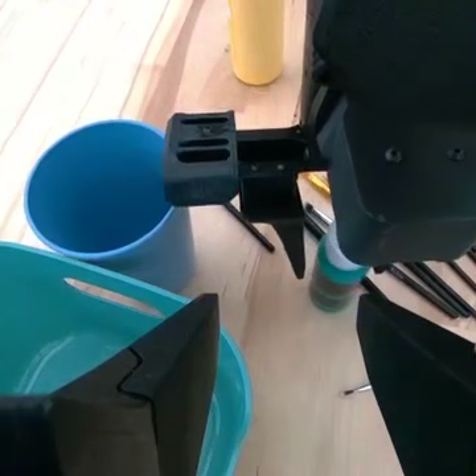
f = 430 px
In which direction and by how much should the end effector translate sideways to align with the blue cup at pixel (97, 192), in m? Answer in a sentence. Measured sideways from the fingers, the position of the blue cup at pixel (97, 192) is 0.113 m left.
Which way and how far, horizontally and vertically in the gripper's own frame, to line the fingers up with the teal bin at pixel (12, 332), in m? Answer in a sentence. The in-plane displacement from the gripper axis to the teal bin at pixel (12, 332) amounts to 0.168 m left and 0.096 m down.
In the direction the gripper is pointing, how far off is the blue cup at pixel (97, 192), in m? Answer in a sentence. The axial distance from the jaws to the blue cup at pixel (97, 192) is 0.179 m.
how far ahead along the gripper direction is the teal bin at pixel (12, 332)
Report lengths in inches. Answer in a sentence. The along-axis distance from the fingertips to the teal bin at pixel (12, 332) works out to 5.7 in.
